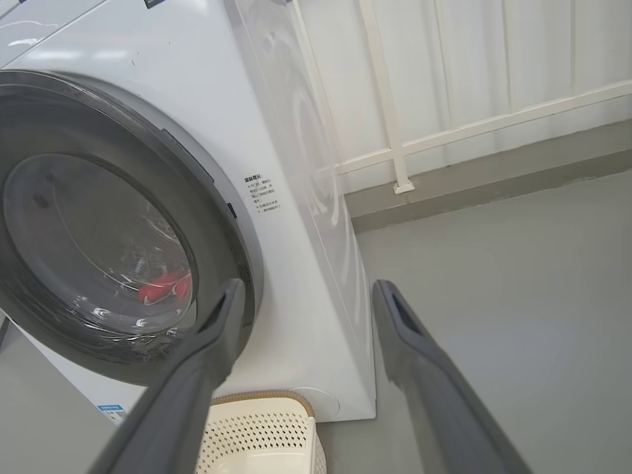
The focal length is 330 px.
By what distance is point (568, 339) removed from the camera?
624 mm

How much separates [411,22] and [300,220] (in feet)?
3.666

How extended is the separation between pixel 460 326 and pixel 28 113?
0.823m

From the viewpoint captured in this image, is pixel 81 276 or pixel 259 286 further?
pixel 81 276

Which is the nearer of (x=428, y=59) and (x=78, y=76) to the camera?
(x=78, y=76)

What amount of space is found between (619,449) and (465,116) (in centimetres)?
113.1

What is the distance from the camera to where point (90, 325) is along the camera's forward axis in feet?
1.711

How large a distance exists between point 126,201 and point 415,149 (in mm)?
1086

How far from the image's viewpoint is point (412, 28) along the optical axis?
3.893 ft

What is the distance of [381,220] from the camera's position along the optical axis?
4.157 feet

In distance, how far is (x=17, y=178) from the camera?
1.374ft

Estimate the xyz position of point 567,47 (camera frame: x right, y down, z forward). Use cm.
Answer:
(82.8, -62.3, 111.8)

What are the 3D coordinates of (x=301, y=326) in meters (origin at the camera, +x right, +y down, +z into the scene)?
(-0.023, 0.136, 0.478)

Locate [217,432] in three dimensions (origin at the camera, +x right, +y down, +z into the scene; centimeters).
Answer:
(-19.3, 38.1, 58.9)

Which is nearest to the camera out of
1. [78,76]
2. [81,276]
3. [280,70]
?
[78,76]

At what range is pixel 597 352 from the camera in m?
0.584

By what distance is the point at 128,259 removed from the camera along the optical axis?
556mm

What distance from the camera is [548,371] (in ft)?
1.914

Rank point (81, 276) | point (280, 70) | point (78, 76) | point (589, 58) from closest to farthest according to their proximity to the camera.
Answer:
1. point (78, 76)
2. point (280, 70)
3. point (81, 276)
4. point (589, 58)

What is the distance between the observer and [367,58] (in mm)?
1255

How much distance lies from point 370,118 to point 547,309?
36.93 inches

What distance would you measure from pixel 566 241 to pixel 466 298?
324 mm
